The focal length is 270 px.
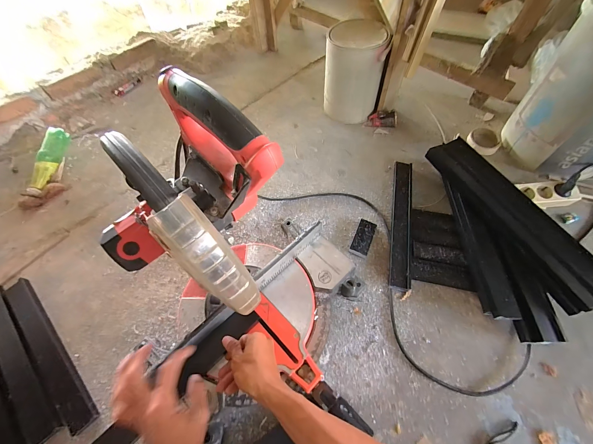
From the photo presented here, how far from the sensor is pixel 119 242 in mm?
449

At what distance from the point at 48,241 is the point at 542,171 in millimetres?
1328

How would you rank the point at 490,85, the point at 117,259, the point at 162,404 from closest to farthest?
the point at 162,404 < the point at 117,259 < the point at 490,85

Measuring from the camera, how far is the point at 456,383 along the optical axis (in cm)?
51.2

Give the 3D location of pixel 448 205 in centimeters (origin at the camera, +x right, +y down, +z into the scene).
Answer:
(40.3, -4.3, 71.3)

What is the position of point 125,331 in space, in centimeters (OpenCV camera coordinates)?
(-36.8, 23.7, 58.0)

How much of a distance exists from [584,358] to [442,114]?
2.380 ft

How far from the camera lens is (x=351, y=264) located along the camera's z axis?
567 mm

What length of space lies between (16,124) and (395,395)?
4.213 feet

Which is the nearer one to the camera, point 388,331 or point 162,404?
point 162,404

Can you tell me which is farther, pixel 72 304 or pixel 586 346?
pixel 72 304

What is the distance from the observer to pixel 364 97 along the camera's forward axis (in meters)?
0.808

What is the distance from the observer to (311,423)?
1.139 feet

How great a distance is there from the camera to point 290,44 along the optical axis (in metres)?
1.140

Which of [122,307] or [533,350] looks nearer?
[533,350]

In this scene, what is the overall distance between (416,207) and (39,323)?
93.0 cm

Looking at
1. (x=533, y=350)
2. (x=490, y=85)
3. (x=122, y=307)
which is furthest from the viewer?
(x=490, y=85)

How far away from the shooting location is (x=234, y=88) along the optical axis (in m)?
0.955

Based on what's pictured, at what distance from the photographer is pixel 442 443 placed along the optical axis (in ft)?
1.528

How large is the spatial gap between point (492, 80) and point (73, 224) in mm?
1255

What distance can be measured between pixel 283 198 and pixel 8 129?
0.885m

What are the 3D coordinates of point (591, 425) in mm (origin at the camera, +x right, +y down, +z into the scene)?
(516, 357, 469)

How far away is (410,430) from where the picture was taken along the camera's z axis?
1.575 ft
